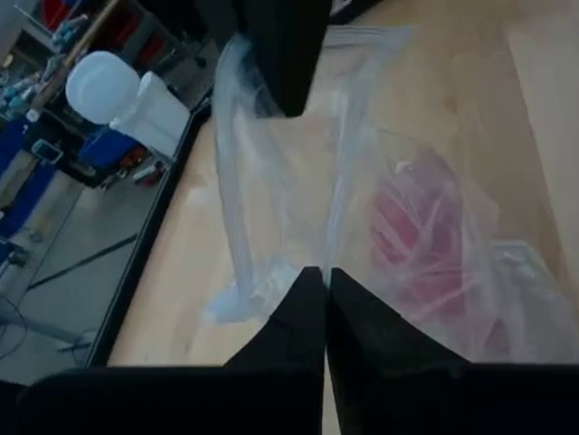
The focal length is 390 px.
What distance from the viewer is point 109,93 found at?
2323 millimetres

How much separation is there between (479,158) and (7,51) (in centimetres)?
587.4

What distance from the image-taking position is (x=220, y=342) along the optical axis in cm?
34.1

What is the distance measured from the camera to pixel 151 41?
3.861 m

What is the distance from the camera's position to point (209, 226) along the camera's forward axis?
0.471 m

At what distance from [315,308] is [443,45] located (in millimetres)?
346

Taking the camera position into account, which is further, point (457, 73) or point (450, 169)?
point (457, 73)

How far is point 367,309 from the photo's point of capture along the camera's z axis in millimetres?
78

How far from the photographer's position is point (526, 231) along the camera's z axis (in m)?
0.214

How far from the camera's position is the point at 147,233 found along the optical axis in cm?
56.2

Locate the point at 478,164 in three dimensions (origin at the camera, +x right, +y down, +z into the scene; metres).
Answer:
(0.125, -0.035, 0.258)

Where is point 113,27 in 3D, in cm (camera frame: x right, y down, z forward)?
(-160.7, -173.7, 355.6)

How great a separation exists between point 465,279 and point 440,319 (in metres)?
0.027

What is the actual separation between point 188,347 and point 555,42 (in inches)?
15.11

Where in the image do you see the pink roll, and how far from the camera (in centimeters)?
[420,247], 25.0 centimeters

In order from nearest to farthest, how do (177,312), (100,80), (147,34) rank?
(177,312)
(100,80)
(147,34)

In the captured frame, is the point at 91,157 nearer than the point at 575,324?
No

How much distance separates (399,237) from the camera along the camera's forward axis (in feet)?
0.868
